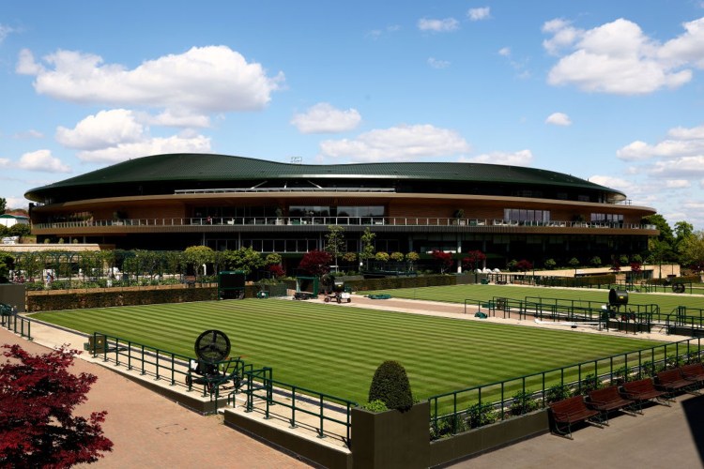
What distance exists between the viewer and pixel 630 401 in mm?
20766

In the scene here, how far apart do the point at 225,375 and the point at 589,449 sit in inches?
479

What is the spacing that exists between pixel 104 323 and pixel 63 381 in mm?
32706

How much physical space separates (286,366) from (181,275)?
47.2 metres

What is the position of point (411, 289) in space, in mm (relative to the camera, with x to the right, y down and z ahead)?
(7101, 6542, 73562)

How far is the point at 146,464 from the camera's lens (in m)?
15.8

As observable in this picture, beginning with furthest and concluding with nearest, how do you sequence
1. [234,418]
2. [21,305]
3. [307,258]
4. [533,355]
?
[307,258] → [21,305] → [533,355] → [234,418]

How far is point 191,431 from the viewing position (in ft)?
60.4

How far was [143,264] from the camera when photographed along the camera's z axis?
212ft

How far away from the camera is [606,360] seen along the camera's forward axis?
29172 mm

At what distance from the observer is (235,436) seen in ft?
59.4

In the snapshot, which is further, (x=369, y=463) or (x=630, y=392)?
(x=630, y=392)

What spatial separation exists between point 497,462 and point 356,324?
25669 mm

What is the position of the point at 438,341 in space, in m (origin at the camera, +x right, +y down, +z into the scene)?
(4.79, 5.93, 34.09)

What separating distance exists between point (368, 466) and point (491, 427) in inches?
176

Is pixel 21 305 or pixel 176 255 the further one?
pixel 176 255

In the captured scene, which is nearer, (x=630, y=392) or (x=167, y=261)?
(x=630, y=392)

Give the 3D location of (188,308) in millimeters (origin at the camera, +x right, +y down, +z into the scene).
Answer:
(-13918, 6261, 52469)

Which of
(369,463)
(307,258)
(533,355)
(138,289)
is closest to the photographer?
(369,463)

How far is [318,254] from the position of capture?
70750 millimetres

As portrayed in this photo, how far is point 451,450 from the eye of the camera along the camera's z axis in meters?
16.5

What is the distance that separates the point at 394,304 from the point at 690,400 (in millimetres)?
34117

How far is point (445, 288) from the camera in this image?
7619 cm
